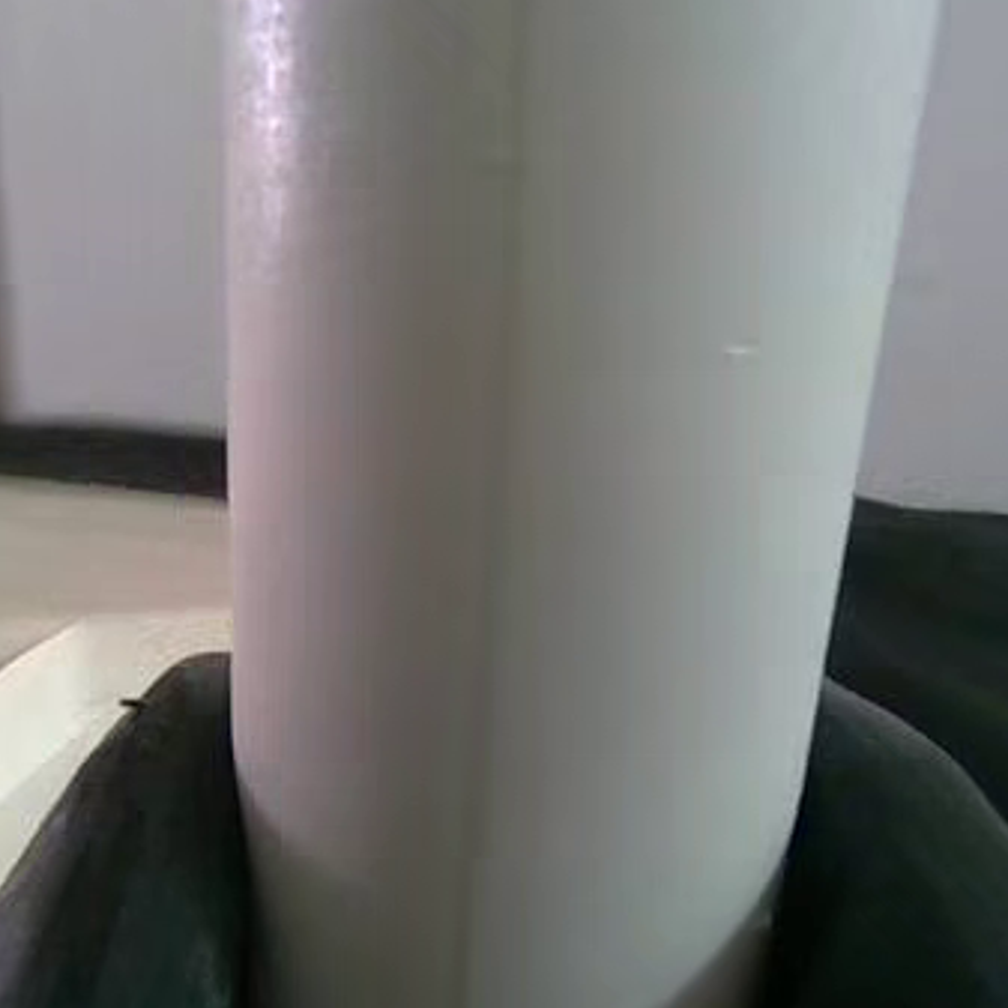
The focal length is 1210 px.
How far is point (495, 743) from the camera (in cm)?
6.1
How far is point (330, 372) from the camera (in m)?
0.060
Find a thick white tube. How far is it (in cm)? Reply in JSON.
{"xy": [572, 157], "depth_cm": 5.4}
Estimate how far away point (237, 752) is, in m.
0.073
